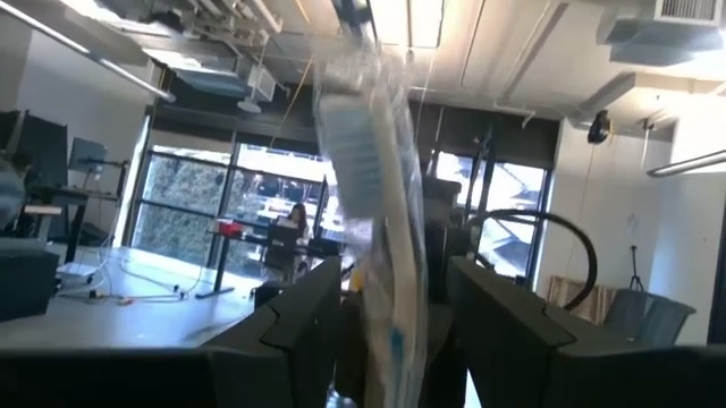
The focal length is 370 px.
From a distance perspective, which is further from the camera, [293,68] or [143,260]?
[143,260]

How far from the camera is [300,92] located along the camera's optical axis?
186.31 inches

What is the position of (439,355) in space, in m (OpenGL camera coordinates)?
(0.038, -0.076, -0.187)

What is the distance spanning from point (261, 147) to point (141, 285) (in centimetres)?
211.4

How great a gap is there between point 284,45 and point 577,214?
3696 mm

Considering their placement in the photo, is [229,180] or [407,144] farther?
[229,180]

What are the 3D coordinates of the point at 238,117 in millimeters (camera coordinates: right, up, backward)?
(-1675, 1195, -4849)

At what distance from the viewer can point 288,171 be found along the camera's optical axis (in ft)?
15.401

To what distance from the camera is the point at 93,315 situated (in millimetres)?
3013

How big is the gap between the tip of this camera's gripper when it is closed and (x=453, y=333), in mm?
105

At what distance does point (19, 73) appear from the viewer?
149.20 inches

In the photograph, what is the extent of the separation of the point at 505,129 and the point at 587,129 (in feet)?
2.805

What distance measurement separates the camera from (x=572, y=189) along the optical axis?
13.174 ft

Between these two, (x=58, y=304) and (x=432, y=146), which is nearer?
(x=58, y=304)

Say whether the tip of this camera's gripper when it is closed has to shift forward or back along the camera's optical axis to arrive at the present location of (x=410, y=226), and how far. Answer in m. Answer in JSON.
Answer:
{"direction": "back", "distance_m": 0.018}

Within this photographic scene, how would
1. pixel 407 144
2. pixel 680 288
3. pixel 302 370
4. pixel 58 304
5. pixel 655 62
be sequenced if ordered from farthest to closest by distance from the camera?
pixel 680 288 → pixel 58 304 → pixel 655 62 → pixel 407 144 → pixel 302 370

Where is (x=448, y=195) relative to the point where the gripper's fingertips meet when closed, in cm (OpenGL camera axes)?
(5.2, 2.8, -16.5)

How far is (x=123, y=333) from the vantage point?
279.7cm

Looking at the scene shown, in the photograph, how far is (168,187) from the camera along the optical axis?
4961 millimetres

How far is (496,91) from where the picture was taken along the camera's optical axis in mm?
3969

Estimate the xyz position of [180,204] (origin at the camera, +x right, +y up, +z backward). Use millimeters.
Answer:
(-2476, 39, -4908)

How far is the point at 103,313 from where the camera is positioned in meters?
3.102

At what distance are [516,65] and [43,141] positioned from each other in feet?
14.540

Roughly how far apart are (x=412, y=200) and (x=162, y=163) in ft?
18.620

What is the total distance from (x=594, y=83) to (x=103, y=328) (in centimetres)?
481.3

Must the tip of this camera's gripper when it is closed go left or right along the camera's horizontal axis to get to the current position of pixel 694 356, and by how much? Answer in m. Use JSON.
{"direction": "right", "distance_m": 0.023}

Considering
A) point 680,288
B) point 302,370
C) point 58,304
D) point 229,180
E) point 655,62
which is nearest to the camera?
point 302,370
